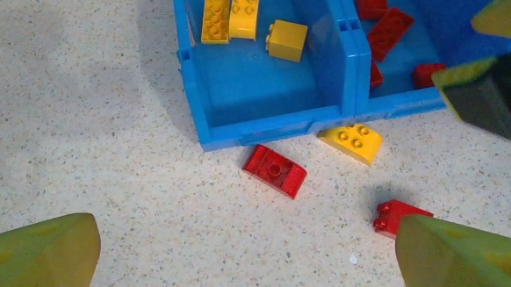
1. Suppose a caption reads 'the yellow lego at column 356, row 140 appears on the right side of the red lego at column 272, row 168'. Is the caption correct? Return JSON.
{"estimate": "yes"}
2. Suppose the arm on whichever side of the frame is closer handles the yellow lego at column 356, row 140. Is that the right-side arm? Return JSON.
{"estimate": "yes"}
